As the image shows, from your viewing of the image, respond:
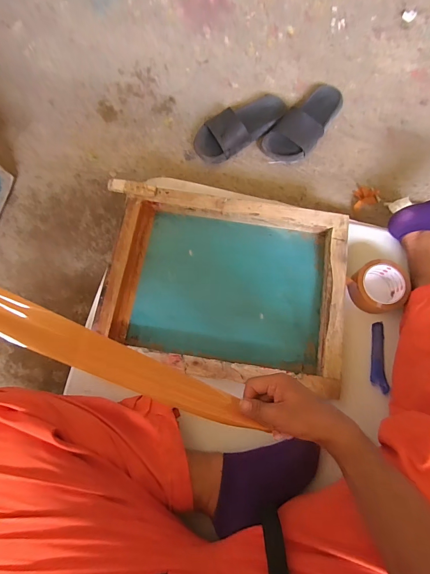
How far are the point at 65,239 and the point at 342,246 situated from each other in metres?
0.632

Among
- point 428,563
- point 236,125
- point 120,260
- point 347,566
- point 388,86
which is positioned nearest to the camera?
point 428,563

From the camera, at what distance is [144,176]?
796 mm

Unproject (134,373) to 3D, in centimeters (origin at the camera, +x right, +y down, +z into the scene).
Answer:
(-9.6, 10.3, 36.9)

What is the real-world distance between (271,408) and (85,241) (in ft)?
1.912

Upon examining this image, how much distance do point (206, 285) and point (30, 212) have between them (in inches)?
18.99

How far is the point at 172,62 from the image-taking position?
87.6cm

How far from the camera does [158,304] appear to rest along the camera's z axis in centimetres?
63.6

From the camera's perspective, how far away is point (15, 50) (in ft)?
2.882

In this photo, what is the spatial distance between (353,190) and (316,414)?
0.609 meters

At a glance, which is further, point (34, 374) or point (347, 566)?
point (34, 374)

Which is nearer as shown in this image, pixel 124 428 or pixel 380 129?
pixel 124 428

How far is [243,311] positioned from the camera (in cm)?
64.9

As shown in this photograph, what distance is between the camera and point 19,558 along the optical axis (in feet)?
1.249

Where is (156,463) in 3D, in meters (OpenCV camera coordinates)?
(-0.093, 0.280, 0.494)

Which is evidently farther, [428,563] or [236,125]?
[236,125]

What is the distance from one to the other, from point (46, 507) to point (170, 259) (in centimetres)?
44.5

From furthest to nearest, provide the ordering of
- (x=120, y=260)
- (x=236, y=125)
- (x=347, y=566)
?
(x=236, y=125)
(x=120, y=260)
(x=347, y=566)

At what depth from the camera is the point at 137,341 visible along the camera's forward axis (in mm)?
619

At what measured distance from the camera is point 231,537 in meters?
0.465

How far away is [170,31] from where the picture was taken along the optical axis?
903 millimetres

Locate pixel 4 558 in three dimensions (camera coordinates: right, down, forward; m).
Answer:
(-0.258, 0.333, 0.380)

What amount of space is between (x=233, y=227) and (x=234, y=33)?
633 millimetres
